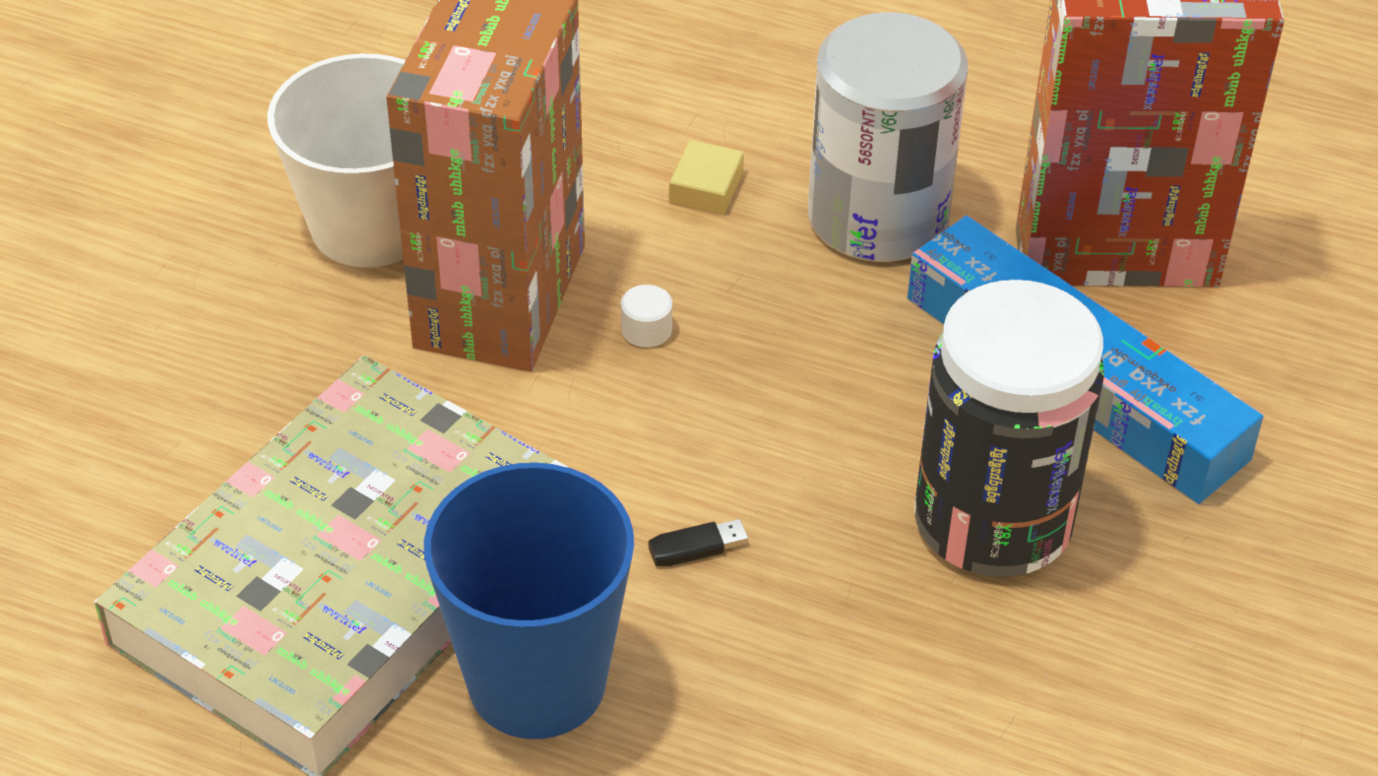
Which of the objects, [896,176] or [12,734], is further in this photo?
[896,176]

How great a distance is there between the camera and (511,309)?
116.6 cm

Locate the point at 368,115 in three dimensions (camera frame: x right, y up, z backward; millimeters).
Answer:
(-166, 141, -1257)

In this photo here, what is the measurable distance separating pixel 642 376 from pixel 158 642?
27.9 centimetres

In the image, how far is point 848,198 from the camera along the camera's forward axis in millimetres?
1220

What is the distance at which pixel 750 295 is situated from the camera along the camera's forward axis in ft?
4.047

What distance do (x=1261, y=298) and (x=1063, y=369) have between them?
25.1cm

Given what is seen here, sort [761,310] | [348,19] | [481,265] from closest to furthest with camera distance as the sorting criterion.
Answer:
[481,265] < [761,310] < [348,19]

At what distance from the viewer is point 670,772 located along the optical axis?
103.9cm

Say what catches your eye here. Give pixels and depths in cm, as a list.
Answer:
- box (489, 175): 110.4 cm

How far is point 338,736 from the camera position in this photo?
3.392 ft

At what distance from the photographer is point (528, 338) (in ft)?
3.864

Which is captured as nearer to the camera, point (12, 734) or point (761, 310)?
point (12, 734)

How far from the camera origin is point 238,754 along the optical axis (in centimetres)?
104.3

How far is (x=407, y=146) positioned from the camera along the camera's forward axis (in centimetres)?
110.4

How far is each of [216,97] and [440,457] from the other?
0.323 m

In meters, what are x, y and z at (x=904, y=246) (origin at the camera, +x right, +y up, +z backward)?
(0.110, 0.072, -1.239)

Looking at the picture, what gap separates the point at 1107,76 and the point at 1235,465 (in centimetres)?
19.3
